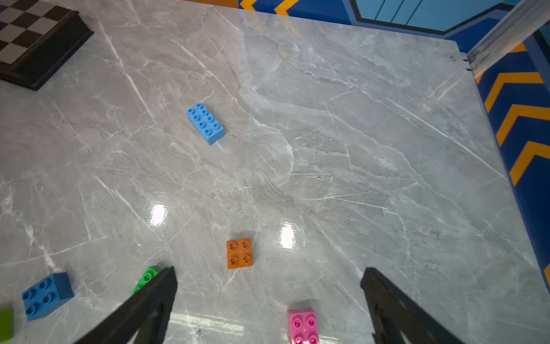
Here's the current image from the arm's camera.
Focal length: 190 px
Could you tell me the side and height adjustment to line the gripper up with the pink brick at x=302, y=318? No need to be exact. Write numbers in words.
Right thirty-eight millimetres; down one hundred fifty-nine millimetres
Tell me the sideways distance I'd have to cover to line up with the light-blue lego brick at x=210, y=129. No need to be exact. Write numbers in words.
Left ninety-six millimetres
is the orange brick at x=239, y=247 more right than the gripper fingers
Return a boolean.
False
